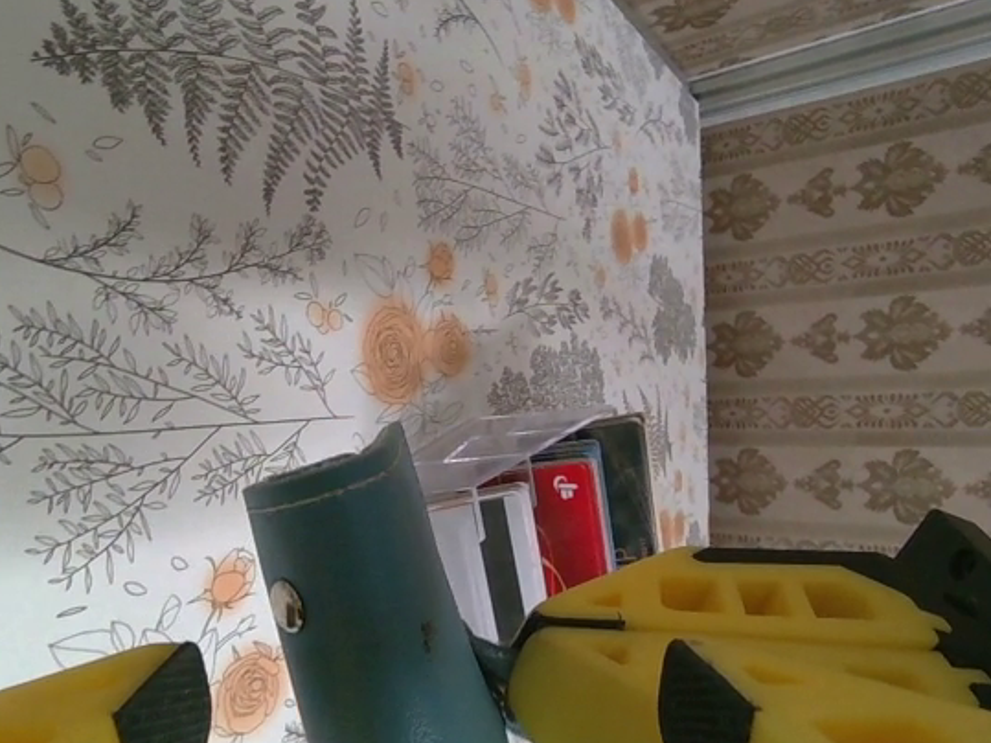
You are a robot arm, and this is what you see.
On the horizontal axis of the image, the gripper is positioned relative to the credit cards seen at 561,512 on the left.
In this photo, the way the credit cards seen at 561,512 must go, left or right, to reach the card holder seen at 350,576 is left.
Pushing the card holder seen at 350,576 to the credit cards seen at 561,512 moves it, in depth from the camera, farther
